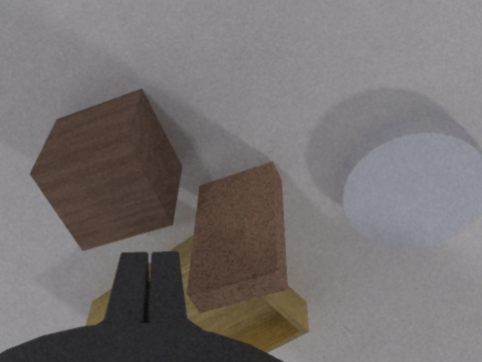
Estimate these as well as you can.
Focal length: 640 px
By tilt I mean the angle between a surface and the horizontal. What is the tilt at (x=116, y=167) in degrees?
0 deg
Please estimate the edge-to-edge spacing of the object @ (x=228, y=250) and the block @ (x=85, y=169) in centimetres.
1.0 cm
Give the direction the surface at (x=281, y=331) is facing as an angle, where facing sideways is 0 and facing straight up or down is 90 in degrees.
0 deg
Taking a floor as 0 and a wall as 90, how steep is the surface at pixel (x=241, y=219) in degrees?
90 deg
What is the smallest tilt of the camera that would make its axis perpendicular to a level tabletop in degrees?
35 deg
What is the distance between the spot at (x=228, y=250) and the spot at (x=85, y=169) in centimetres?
5.2 cm
